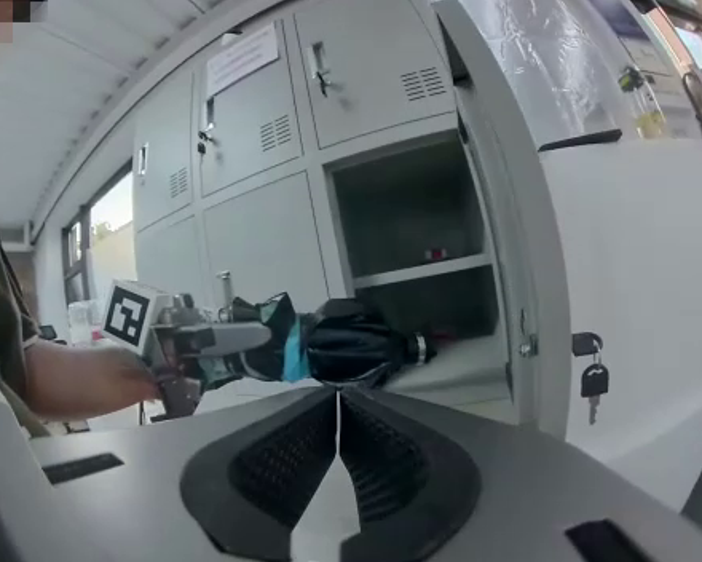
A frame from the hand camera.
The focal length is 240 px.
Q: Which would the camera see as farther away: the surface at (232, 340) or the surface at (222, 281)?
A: surface at (222, 281)
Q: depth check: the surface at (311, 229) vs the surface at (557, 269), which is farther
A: surface at (311, 229)
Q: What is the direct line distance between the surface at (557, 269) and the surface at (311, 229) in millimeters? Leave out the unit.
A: 361
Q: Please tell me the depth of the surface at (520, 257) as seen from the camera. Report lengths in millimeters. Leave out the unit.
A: 205
